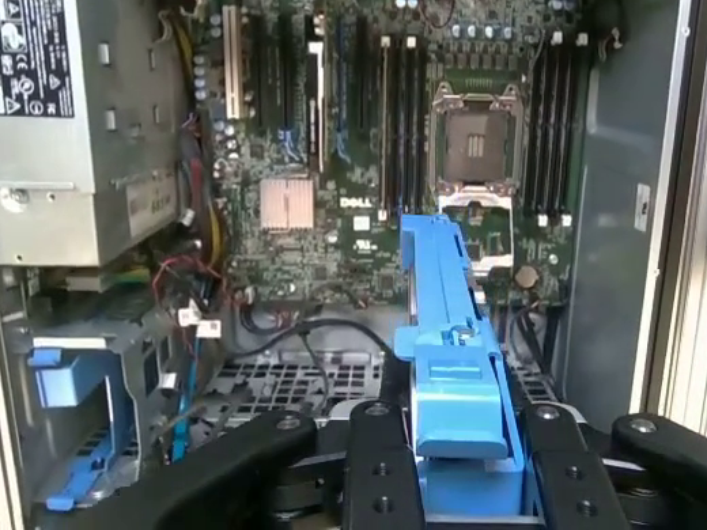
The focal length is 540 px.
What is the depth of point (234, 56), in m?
0.425
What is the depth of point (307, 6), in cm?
43.0
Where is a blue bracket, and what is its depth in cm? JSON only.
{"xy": [467, 438], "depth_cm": 10.6}
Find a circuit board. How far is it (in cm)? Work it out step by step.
Position in the image: (373, 40)
Edge pixels: (210, 142), (582, 118)
Size in the image = sqrt((582 - 210)**2 + (142 - 118)**2) = 373 px
True size ~ 31.4 cm
Distance = focal length * true size / size in the image = 540 * 31.4 / 373 = 45.5 cm
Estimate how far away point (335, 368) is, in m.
0.499
